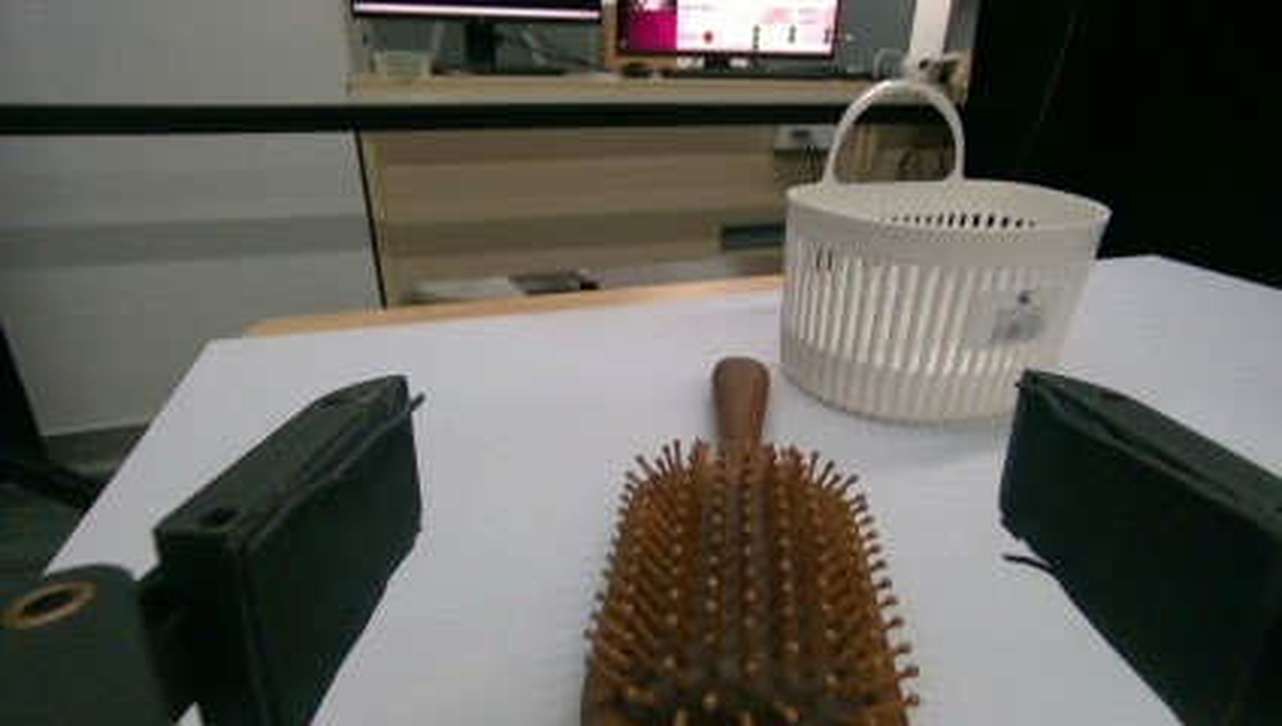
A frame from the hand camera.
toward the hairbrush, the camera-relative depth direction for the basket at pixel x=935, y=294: closer
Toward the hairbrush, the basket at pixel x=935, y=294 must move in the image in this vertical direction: down.
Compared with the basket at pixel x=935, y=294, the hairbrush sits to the left in the photo.
